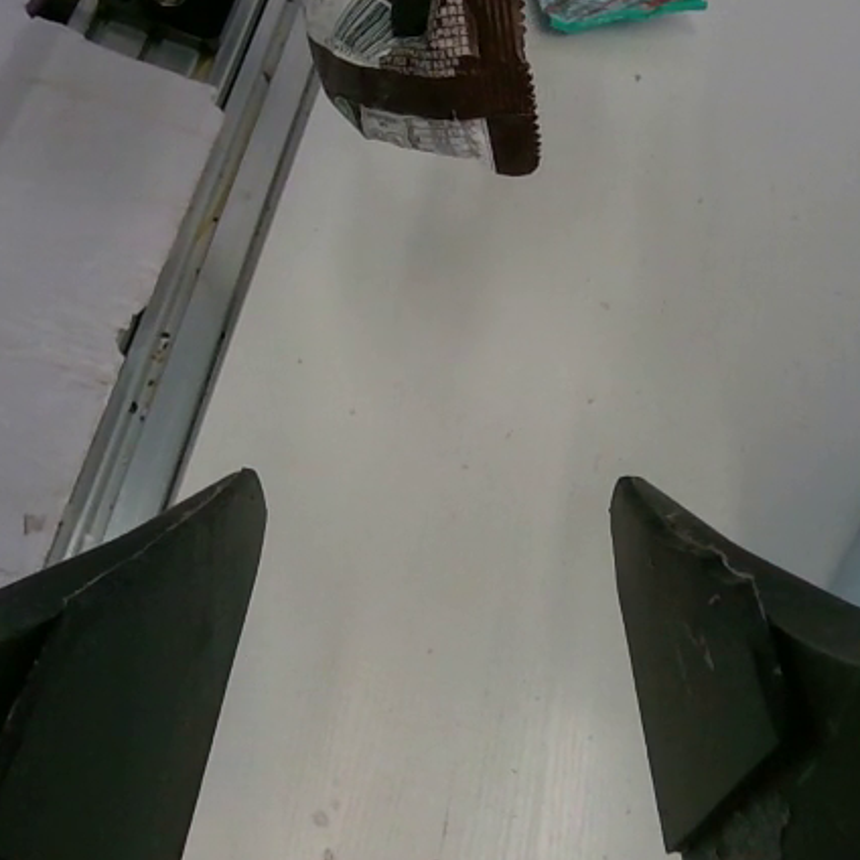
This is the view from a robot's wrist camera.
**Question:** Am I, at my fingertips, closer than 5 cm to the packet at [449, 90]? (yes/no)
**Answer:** no

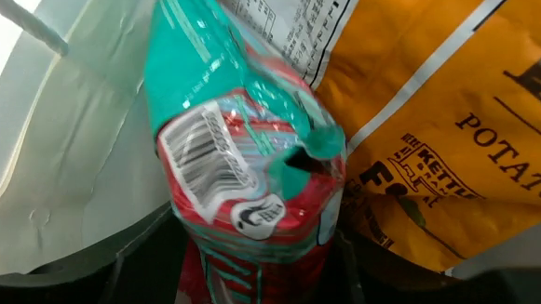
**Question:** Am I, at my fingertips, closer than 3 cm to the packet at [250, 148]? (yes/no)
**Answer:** no

